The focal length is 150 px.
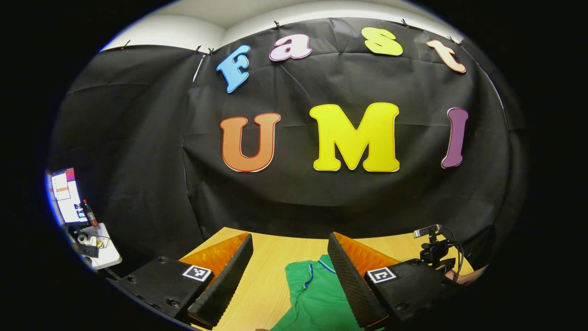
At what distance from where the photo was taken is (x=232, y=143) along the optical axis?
642mm

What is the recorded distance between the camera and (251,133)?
2.003ft
